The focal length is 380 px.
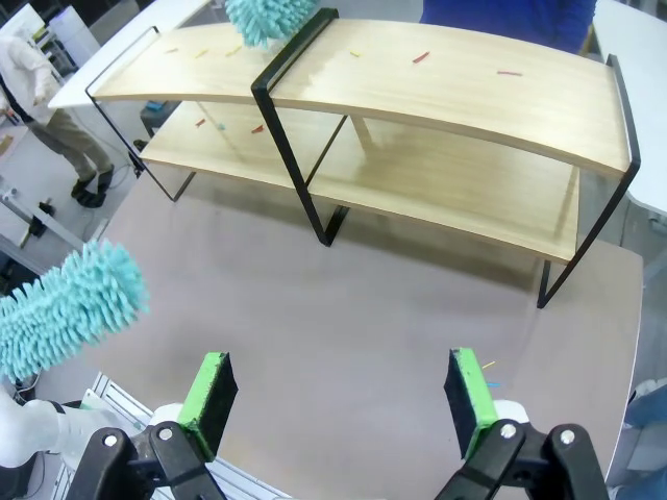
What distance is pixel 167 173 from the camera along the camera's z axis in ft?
2.914

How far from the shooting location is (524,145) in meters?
0.311

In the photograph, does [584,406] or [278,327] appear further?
[278,327]

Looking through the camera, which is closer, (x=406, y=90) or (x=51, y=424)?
(x=406, y=90)

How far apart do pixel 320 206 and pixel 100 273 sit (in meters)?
0.452

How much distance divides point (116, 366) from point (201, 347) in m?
0.217

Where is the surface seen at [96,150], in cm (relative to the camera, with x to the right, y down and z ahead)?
(-159.6, -71.5, 208.9)

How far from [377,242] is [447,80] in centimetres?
35.7

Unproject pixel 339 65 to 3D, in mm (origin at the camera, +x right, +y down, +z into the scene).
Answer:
(6, -228, 404)

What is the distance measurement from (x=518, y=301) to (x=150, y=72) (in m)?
0.722

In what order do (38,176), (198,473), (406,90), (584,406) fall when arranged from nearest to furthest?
(198,473)
(406,90)
(584,406)
(38,176)

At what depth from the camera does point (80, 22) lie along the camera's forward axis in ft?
10.663

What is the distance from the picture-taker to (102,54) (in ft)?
5.055

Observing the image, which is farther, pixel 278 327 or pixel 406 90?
pixel 278 327

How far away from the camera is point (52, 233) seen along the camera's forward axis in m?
2.278

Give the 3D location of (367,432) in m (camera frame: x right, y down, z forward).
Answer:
(0.050, 0.267, 0.526)

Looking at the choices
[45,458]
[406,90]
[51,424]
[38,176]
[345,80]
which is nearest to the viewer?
[406,90]

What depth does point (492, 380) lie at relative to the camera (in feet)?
1.709

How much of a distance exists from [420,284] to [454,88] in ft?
1.148

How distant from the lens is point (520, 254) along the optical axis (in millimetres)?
603

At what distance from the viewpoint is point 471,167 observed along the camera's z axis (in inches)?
20.29

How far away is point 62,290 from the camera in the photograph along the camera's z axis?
36.2cm

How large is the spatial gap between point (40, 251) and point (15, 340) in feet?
8.628
